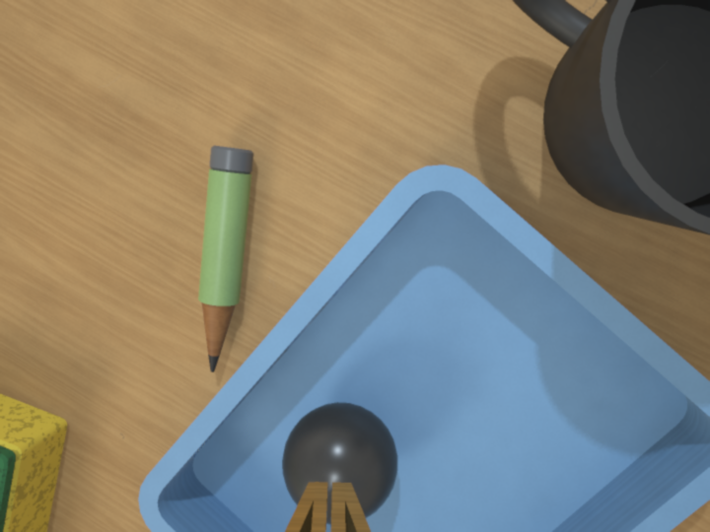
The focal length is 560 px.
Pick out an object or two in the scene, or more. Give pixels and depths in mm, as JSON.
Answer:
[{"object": "tray", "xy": [456, 386], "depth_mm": 217}, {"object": "ball", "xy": [341, 454], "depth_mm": 188}, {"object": "mug", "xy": [646, 106], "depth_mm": 188}, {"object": "marker", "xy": [224, 242], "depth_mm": 212}]

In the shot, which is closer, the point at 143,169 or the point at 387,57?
the point at 387,57

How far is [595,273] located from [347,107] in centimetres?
11.0

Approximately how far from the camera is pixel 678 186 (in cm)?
19.0

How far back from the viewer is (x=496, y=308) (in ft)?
0.687

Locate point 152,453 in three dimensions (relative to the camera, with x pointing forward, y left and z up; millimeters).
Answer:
(251, 91, -84)

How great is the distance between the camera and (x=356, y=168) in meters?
0.214

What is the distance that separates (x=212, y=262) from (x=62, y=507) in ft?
0.500

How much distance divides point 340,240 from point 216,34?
0.093 metres

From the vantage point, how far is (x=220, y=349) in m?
0.227

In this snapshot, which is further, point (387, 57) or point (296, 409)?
point (296, 409)

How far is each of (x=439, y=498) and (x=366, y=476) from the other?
53mm

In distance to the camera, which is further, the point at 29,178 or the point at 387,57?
the point at 29,178

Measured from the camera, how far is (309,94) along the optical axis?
0.698 feet

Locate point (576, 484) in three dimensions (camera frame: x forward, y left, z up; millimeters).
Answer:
(214, -85, -84)

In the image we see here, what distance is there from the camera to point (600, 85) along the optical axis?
0.117 meters

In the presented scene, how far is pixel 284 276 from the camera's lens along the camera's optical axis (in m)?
0.226

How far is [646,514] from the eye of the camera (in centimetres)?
18.3
